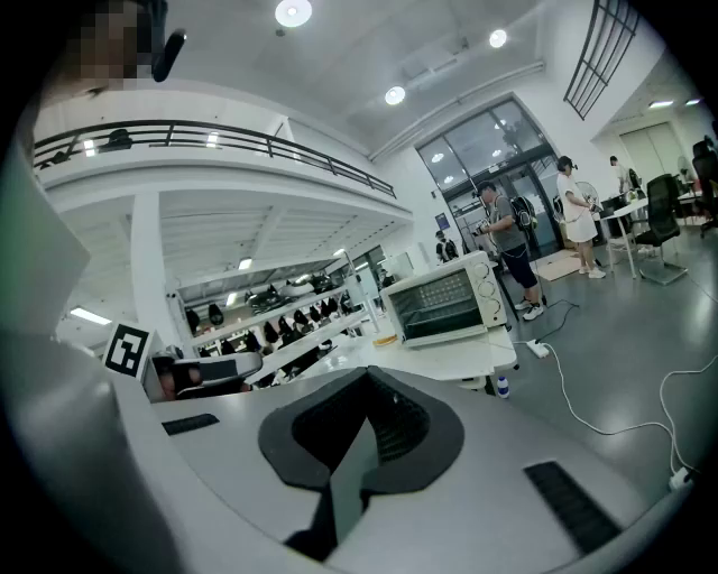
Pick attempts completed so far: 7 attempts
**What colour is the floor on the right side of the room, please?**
Grey.

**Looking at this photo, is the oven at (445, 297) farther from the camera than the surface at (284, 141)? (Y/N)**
N

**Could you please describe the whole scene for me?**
This is a fisheye view of a bright, high-ceilinged indoor workspace with an upper level behind a dark railing. A countertop oven sits on a table near the middle, with shelves of dark items behind it to the left. Several people are standing on the right near desks, office chairs and large glass doors, and white cables run across the floor.

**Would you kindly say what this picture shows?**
It shows a wide-angle view from a gripper-mounted camera of a large workshop-like room, with a small oven on a table and people standing in the background.

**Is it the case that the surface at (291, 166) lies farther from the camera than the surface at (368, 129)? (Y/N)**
N

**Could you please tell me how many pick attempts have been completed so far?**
7 attempts.

